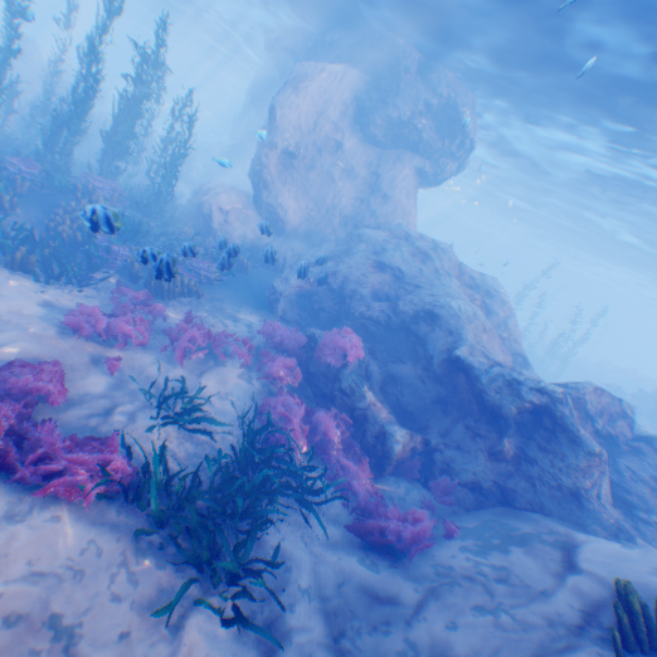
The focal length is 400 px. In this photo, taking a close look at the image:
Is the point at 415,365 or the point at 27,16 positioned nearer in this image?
the point at 415,365

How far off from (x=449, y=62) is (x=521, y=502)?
1816 cm

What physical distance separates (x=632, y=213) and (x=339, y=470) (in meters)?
26.9

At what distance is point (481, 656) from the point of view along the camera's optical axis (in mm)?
5519

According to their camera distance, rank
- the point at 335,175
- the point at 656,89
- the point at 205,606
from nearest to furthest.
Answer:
the point at 205,606 → the point at 656,89 → the point at 335,175

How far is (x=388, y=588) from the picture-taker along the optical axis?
21.7 feet

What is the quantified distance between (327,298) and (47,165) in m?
10.4

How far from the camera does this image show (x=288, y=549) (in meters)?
6.93

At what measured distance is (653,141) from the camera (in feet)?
52.8

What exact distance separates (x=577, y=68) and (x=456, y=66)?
5.79 meters

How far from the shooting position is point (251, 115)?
1351 inches

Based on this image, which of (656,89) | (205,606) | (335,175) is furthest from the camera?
(335,175)

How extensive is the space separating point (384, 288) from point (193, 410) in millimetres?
8333

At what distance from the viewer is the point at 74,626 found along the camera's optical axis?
14.0ft

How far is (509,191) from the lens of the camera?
36682mm

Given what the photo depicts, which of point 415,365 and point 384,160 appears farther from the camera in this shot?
point 384,160

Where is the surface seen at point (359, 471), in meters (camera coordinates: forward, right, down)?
(8.91, 0.63, 3.03)

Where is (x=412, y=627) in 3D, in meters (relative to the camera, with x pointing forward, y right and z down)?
(6.05, 1.15, 4.18)

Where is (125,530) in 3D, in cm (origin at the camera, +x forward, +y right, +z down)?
(552, -279, 274)

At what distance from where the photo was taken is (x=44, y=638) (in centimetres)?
401

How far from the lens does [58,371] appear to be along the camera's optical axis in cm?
703

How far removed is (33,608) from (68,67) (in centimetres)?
4613

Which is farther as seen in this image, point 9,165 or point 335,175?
point 335,175
